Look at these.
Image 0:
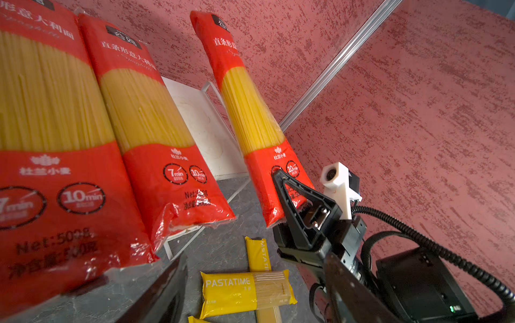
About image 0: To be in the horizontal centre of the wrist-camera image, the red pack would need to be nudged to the right.
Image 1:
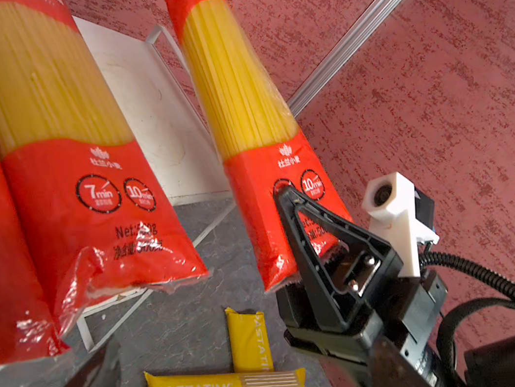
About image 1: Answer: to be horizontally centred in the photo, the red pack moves right.
